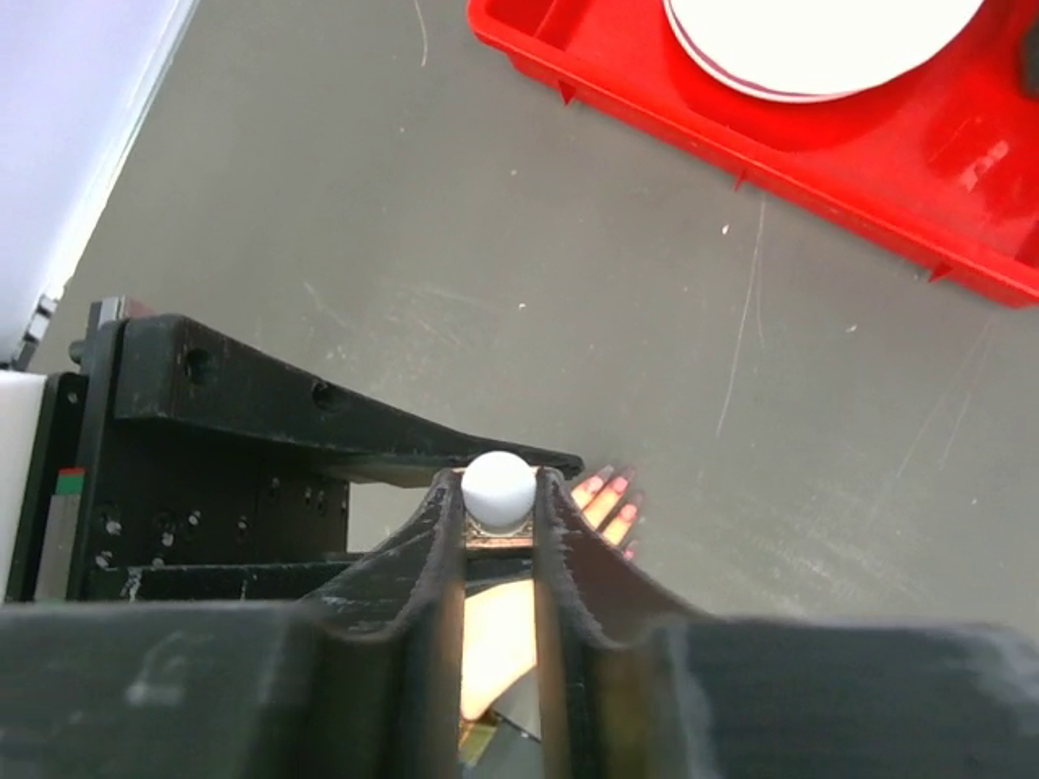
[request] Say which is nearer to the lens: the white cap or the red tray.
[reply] white cap
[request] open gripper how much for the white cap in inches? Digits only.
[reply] 0.6
